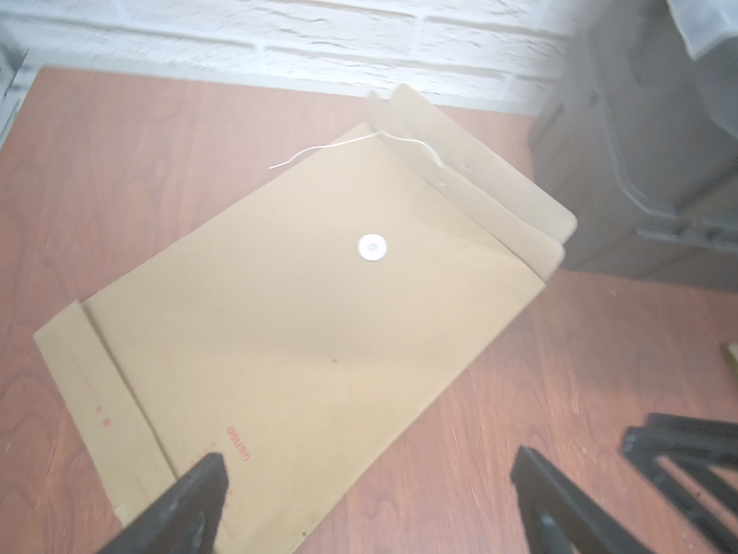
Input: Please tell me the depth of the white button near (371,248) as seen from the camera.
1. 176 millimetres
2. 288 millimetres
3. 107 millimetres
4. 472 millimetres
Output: 2.
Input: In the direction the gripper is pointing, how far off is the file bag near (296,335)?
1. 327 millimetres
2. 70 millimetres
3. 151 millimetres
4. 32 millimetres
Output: 3.
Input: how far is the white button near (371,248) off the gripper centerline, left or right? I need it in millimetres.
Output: Left 2 millimetres.
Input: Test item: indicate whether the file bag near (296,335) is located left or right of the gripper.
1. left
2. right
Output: 1.
